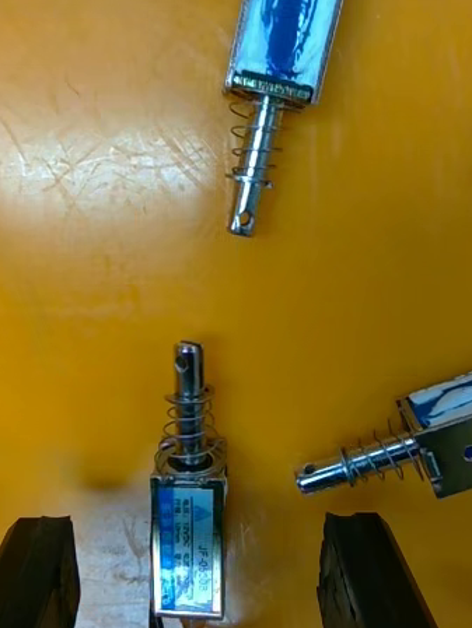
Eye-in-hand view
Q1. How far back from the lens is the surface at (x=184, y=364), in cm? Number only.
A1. 10.5

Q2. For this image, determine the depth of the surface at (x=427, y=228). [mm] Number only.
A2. 104

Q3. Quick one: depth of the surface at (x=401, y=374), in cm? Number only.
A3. 11.0

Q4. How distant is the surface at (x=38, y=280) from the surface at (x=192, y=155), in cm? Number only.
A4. 4.0

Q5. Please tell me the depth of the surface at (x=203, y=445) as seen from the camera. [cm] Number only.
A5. 10.8

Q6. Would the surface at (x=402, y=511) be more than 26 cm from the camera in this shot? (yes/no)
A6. no

